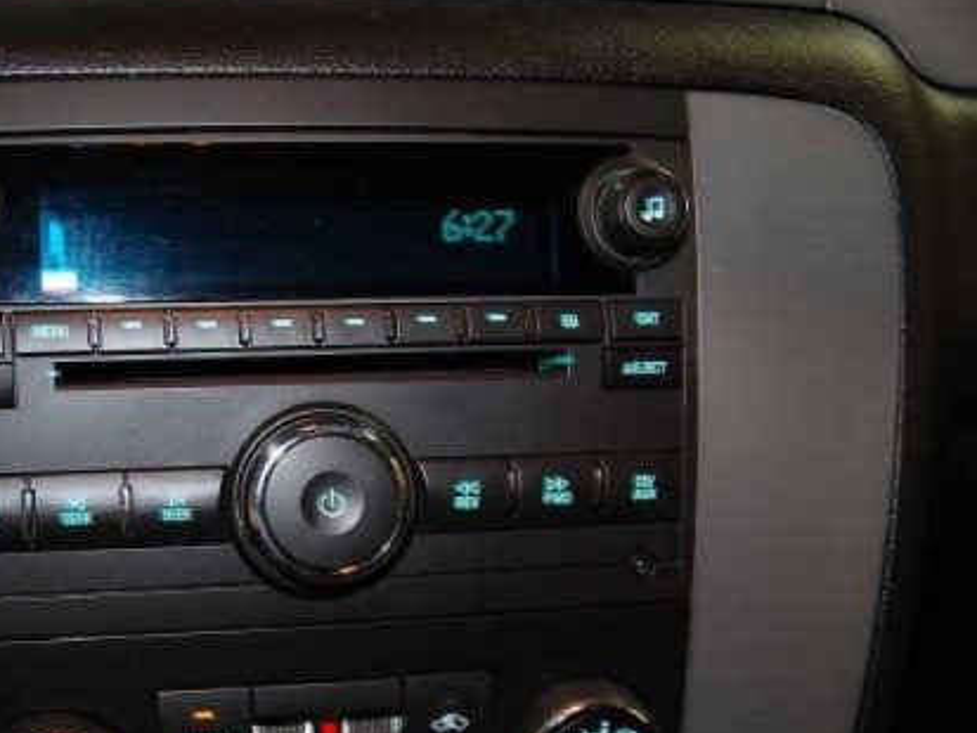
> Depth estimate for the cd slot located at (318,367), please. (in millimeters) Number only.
346
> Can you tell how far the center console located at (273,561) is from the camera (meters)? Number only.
0.343
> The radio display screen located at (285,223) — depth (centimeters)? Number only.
34.3
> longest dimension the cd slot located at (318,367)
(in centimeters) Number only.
12.3
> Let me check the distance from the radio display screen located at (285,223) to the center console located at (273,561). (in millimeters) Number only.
80
